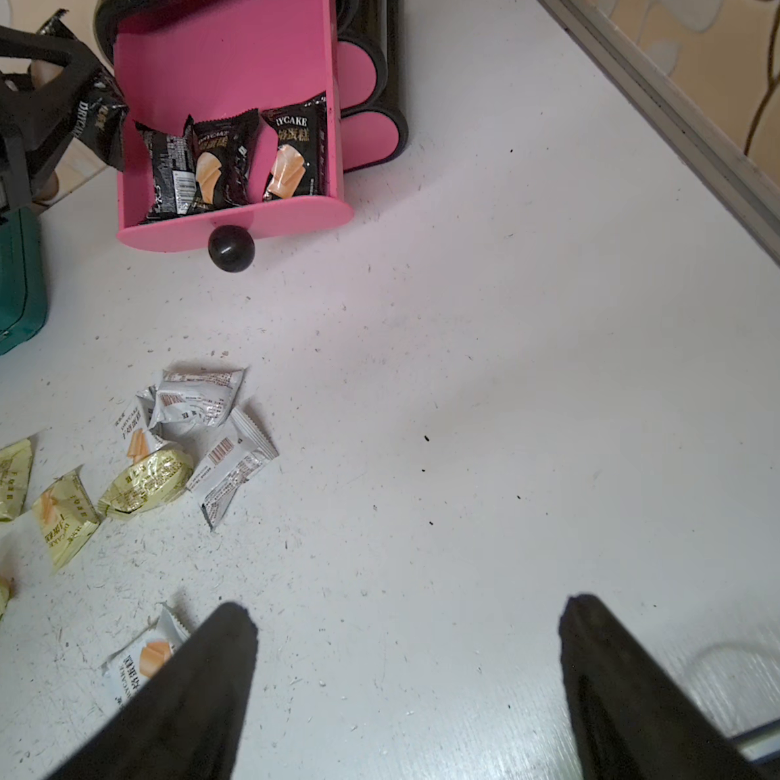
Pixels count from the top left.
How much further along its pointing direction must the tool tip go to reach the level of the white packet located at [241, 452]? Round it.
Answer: Roughly 10 in ahead of the tips.
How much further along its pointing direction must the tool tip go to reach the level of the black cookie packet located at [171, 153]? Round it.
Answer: Roughly 11 in ahead of the tips.
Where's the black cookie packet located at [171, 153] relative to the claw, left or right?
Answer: Left!
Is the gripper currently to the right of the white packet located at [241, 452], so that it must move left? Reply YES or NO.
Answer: YES.
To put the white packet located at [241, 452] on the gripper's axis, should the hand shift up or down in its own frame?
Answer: The gripper should go down.
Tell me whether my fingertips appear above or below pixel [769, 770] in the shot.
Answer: The fingertips appear above pixel [769, 770] in the shot.
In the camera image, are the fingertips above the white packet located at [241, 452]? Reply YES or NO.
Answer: NO.
